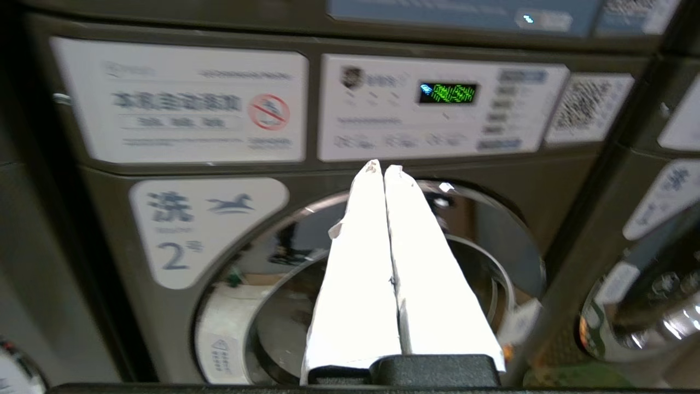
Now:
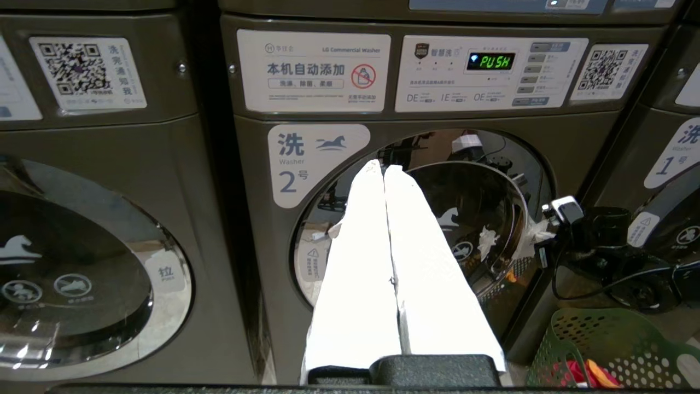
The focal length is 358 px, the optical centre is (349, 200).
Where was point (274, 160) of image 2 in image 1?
[147, 228]
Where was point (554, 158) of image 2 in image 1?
[526, 210]
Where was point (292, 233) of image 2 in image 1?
[190, 318]
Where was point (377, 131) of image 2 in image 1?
[296, 186]
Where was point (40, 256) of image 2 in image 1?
out of view
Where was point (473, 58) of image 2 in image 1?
[425, 89]
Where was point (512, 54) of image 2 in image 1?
[474, 85]
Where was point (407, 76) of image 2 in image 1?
[333, 112]
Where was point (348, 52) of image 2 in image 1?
[241, 77]
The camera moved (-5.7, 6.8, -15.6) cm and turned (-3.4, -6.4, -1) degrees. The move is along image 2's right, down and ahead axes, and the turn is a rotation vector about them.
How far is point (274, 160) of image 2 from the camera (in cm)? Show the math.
Same point in image 1: (147, 228)
Lens distortion: small
Without the rotation = (147, 228) rotated by (3.4, 6.4, 1) degrees = (197, 203)
Parallax in x = 197 - 274 = -77 px
Pixels from centre = 197 - 349 = -152 px
Depth = (focal length * move right - pixels from centre * move ahead) / parallax = (358 * (-5.7) - (-152) * (-15.6)) / (-77) = (-2040.6 - 2371.2) / (-77) = -4411.8 / (-77) = 57.3 cm
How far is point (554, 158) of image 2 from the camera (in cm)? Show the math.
Same point in image 1: (526, 210)
Lens distortion: small
Without the rotation = (526, 210) rotated by (3.4, 6.4, 1) degrees = (579, 192)
Parallax in y = 192 - 158 = 34 px
Pixels from centre = 192 - 200 = -8 px
Depth = (focal length * move down - pixels from centre * move ahead) / parallax = (358 * 6.8 - (-8) * (-15.6)) / 34 = (2434.4 - 124.8) / 34 = 2309.6 / 34 = 67.9 cm
